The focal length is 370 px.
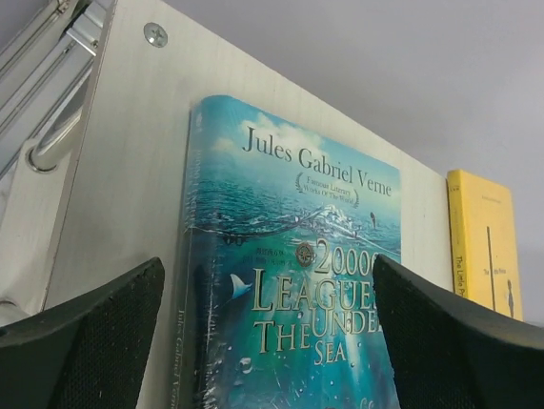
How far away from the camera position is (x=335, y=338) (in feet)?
0.644

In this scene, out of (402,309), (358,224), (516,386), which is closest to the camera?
(516,386)

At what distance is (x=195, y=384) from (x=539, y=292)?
909 mm

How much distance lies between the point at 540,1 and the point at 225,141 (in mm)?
360

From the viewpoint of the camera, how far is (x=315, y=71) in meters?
0.500

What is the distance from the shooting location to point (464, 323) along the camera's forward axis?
0.257 feet

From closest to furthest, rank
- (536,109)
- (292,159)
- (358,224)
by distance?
1. (292,159)
2. (358,224)
3. (536,109)

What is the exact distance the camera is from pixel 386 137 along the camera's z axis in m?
0.561

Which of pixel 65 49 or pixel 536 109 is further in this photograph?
pixel 65 49

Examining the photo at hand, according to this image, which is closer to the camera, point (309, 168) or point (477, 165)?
point (309, 168)

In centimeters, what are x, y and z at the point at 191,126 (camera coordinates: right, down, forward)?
(-3.8, -3.7, 17.9)

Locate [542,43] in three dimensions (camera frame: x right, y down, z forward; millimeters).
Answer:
(271, -161, 376)

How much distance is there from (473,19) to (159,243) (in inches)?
15.31

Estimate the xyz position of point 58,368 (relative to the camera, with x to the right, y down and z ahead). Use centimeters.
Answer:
(-4.4, 3.3, 7.4)

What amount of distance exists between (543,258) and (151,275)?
791mm

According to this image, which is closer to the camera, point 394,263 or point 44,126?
point 394,263

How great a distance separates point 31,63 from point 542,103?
0.614m

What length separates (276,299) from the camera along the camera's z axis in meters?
0.173

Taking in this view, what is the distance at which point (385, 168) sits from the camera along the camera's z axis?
0.252 meters

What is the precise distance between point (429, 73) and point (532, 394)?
1.495 feet

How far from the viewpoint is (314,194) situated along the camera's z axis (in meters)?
0.201

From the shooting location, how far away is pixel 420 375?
0.098m

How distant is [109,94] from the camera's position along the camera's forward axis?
0.530ft
